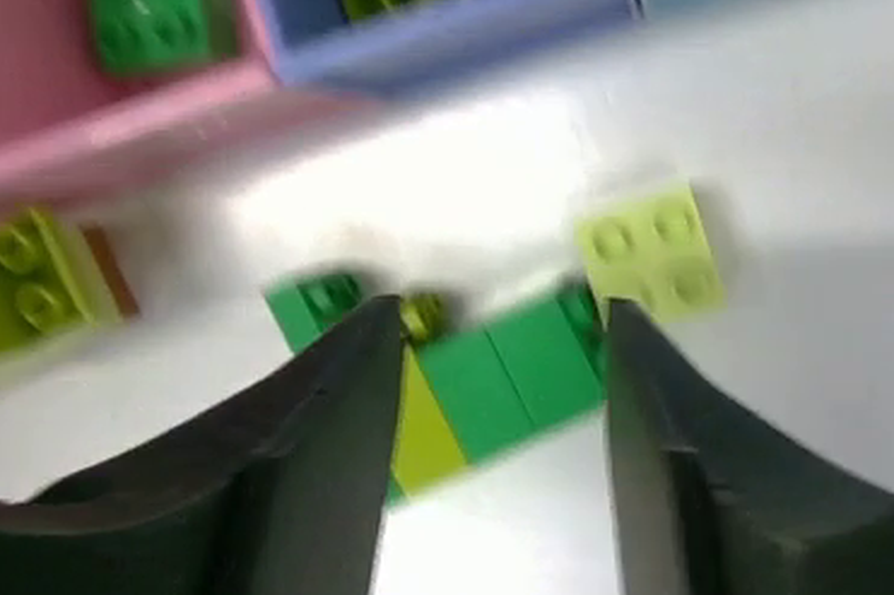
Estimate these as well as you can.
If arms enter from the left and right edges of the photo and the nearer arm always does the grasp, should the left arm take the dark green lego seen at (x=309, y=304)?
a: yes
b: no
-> a
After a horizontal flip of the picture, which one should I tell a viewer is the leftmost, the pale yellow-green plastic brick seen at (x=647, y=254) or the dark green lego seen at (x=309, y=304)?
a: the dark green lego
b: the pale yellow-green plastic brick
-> b
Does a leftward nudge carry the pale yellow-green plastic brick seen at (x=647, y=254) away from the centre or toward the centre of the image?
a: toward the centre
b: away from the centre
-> a
